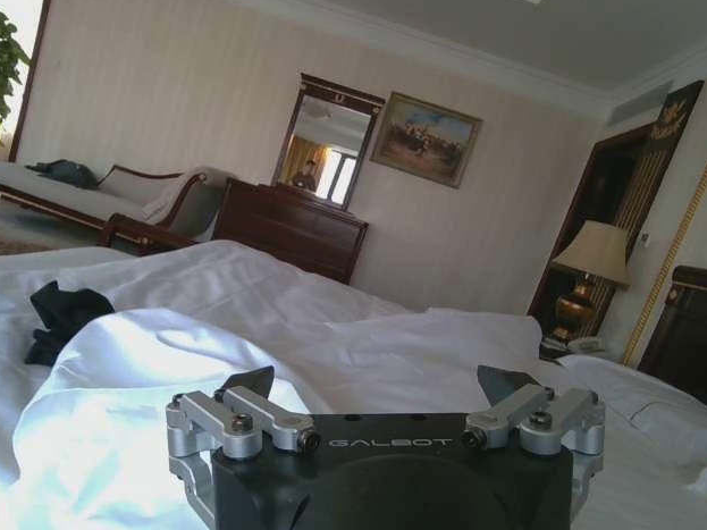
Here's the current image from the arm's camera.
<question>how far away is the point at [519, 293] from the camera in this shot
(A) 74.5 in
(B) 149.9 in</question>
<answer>(B)</answer>
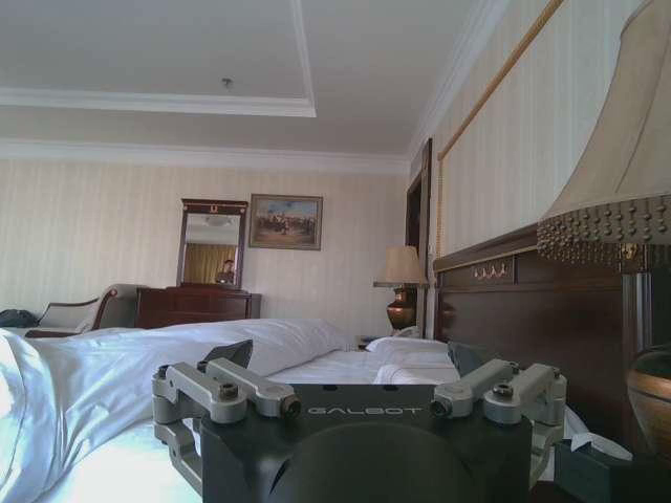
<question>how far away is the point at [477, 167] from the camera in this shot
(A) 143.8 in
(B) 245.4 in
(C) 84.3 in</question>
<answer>(C)</answer>
